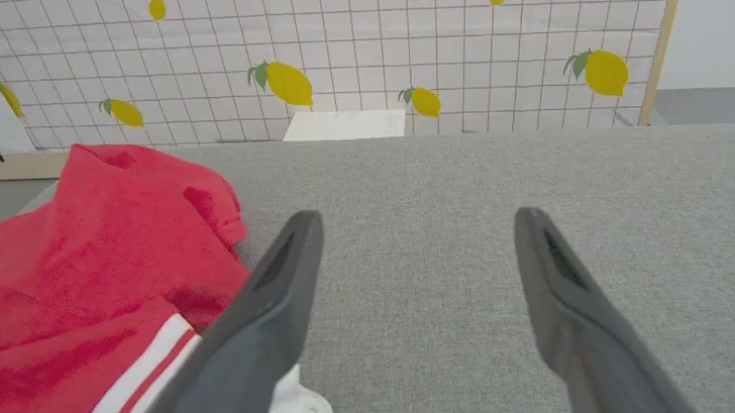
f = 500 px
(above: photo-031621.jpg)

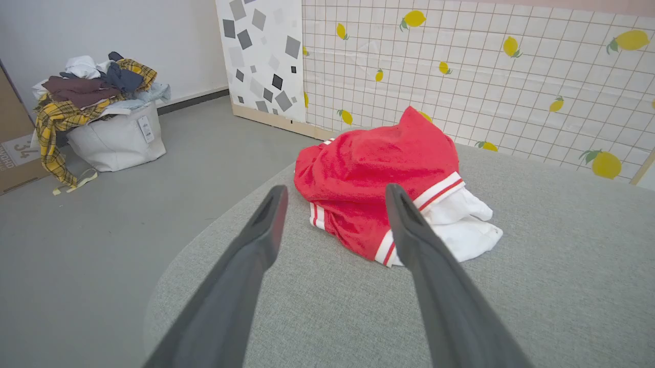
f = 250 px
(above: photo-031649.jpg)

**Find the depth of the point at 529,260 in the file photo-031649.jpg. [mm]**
roughly 247mm

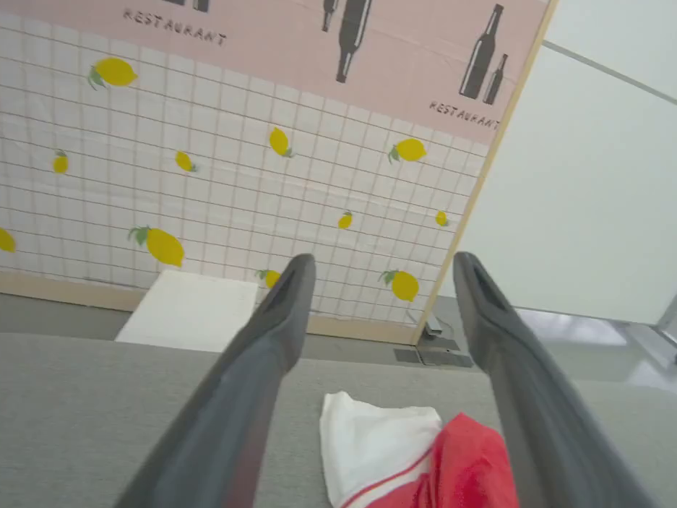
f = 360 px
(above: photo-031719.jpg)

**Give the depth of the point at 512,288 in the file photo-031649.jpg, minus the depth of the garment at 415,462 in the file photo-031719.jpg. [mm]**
-108mm

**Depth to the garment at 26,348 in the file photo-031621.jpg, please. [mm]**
roughly 218mm

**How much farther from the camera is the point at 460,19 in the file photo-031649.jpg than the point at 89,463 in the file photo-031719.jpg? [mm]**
520mm

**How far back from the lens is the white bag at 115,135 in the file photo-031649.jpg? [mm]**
roughly 1020mm

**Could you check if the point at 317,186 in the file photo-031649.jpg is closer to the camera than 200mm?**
no

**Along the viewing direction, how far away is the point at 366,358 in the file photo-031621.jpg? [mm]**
roughly 257mm

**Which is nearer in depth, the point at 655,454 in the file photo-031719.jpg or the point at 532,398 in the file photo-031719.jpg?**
the point at 532,398 in the file photo-031719.jpg

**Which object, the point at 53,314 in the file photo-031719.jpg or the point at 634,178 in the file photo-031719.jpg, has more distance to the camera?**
the point at 634,178 in the file photo-031719.jpg

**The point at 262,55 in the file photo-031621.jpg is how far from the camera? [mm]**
roughly 930mm

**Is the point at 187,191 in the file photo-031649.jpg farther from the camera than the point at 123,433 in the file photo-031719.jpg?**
yes

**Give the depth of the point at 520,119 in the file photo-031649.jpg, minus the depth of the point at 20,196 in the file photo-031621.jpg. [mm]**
-296mm

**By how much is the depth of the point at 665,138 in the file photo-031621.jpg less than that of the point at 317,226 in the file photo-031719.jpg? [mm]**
462mm

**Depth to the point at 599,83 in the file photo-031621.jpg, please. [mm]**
roughly 902mm

